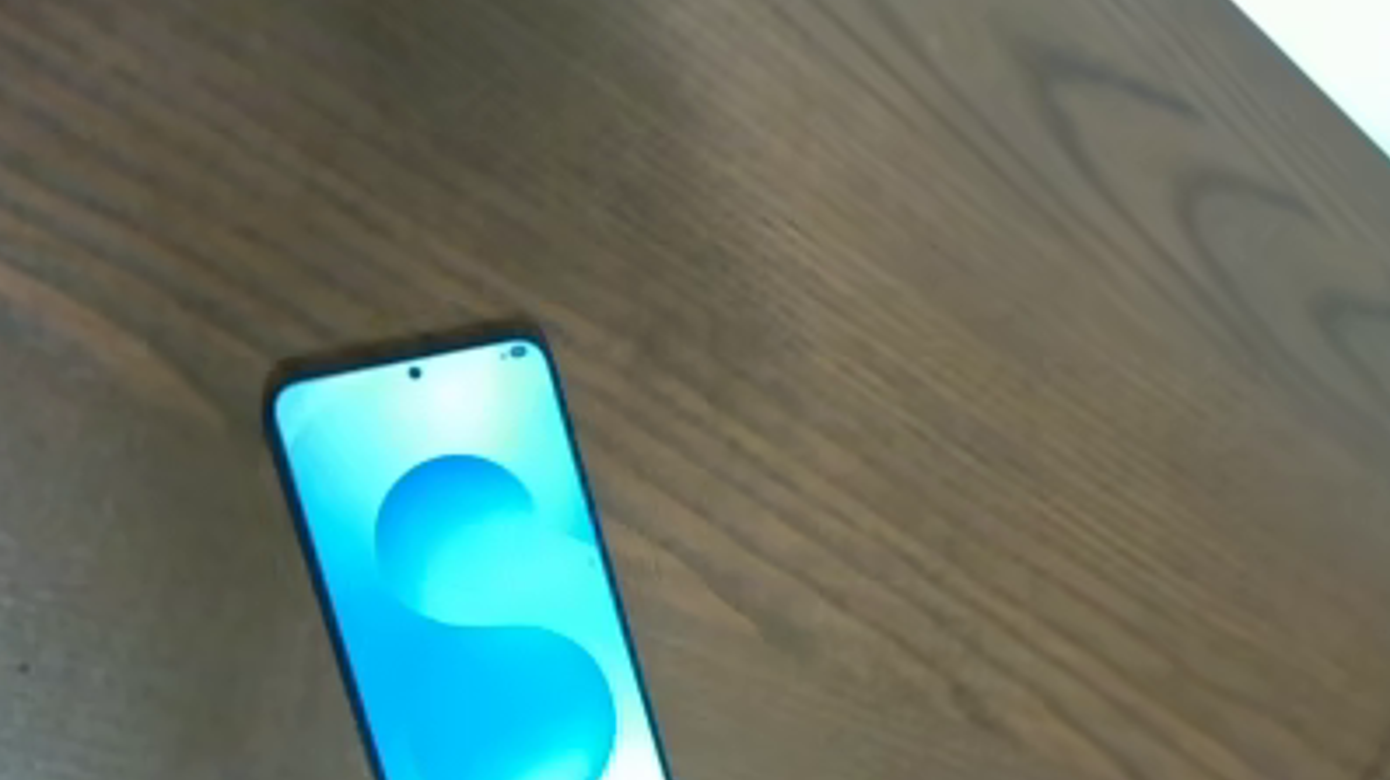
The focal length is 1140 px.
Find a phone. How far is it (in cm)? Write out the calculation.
Location: (418, 431)
Edge pixels: (346, 674), (619, 598)
Span in the image = √((619 - 346)² + (674 - 598)²) = 283 px
Actual span ≈ 7.4 cm
Distance from the camera = focal length · actual span / span in the image = 1140 · 7.4 / 283 = 29.8 cm
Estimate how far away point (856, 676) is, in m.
0.377
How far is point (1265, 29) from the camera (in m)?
0.527
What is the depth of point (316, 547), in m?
0.281
